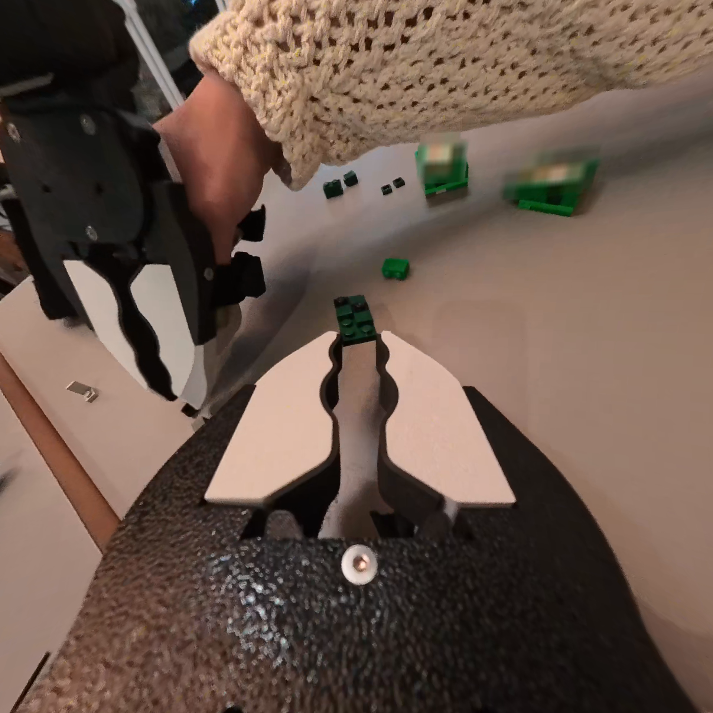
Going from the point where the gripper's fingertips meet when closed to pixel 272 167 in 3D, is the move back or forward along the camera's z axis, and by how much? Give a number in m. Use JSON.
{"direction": "forward", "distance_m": 0.035}

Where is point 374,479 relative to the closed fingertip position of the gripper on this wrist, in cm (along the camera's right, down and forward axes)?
(0.9, 6.9, 0.3)

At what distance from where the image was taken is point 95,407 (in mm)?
227

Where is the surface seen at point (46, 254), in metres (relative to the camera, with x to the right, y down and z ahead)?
(-0.156, -0.051, 0.150)

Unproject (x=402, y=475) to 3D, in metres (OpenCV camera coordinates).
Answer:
(0.011, 0.027, 0.068)

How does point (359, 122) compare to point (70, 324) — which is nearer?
point (359, 122)

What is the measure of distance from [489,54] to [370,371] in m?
0.16

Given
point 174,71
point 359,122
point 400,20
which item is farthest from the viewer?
point 174,71

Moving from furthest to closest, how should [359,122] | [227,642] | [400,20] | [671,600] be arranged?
[359,122] > [400,20] > [671,600] > [227,642]

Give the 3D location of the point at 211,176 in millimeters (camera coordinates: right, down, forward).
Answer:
(-70, -87, 145)

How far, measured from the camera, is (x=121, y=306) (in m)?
0.15

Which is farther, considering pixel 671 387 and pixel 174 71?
pixel 174 71

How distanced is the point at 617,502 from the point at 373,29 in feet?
0.71

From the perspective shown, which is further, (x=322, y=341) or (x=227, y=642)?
(x=322, y=341)

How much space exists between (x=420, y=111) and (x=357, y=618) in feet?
0.65

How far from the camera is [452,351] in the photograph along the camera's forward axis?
168mm

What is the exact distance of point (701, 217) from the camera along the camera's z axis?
0.539ft

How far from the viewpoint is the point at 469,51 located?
13.2 cm

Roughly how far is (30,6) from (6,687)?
25.5 cm

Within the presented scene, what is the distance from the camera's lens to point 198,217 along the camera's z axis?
0.470 ft

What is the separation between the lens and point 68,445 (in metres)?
0.21

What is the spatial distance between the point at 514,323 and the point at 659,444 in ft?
0.26

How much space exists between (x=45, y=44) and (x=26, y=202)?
71 millimetres

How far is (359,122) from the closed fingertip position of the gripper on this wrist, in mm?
111

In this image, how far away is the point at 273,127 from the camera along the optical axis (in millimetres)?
145

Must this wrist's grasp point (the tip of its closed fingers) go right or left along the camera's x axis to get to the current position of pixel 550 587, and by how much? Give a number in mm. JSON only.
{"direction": "right", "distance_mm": 33}

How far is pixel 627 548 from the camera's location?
0.362 ft
